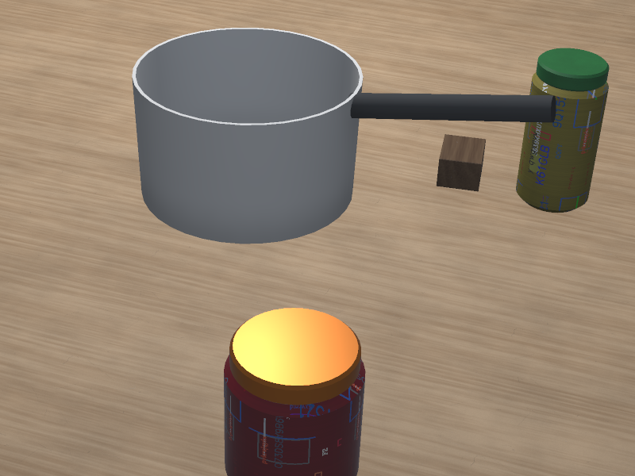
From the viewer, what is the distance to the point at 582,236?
1.030 metres

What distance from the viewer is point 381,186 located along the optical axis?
1.091m

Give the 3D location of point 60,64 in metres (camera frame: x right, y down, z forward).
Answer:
(-0.283, -0.191, 1.292)

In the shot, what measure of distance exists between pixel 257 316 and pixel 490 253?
32.1 cm

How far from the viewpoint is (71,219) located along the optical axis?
1.024 m

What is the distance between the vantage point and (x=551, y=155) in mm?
1028

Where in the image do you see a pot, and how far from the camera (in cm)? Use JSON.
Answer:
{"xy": [273, 159], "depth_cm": 95.8}

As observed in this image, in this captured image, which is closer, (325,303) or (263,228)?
(325,303)

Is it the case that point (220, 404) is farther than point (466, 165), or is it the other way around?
point (466, 165)

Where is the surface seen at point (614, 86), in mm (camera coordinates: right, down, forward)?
(328, -167, 1295)

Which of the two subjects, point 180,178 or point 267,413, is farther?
point 180,178

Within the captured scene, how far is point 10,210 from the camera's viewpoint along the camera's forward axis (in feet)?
3.389

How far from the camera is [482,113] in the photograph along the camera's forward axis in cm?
94.8

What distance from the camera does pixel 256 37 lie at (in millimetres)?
1106

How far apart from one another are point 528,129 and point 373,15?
45.8 cm

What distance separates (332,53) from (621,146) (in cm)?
31.7

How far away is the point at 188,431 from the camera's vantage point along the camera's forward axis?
80.1 cm

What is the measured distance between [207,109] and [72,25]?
0.335m
